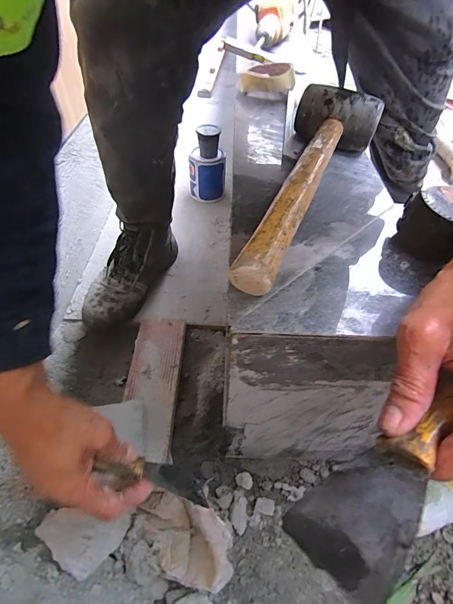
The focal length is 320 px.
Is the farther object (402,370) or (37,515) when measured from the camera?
(37,515)

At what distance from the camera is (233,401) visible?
0.328 metres

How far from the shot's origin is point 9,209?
0.802 ft

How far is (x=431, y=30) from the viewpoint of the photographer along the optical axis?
1.480 ft

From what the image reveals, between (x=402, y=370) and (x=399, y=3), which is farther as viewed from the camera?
(x=399, y=3)

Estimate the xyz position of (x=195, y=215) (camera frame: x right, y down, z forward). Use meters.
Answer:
(-0.085, -0.236, 0.885)

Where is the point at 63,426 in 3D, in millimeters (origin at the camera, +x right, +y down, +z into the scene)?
(-131, 100, 261)

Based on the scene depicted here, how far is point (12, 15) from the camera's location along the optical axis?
19.4 centimetres

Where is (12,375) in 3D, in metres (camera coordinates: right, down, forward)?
(-0.163, 0.056, 0.247)

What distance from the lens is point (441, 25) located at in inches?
17.67

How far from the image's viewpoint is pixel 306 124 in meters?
0.406

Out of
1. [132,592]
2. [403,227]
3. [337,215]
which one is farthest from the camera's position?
[132,592]

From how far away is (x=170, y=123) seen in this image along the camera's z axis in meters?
0.432

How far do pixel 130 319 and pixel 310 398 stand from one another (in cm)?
45.4

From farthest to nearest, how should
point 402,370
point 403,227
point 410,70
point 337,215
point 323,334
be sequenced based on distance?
point 410,70 → point 337,215 → point 403,227 → point 323,334 → point 402,370

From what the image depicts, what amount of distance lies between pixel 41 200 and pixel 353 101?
13.98 inches

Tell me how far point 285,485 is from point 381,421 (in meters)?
0.345

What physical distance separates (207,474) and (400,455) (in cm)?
39.6

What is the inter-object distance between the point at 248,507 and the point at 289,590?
103mm

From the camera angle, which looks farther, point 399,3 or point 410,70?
point 410,70

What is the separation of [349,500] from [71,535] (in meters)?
0.394

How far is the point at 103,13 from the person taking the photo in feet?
0.963

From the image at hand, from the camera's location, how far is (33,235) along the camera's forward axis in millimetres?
261
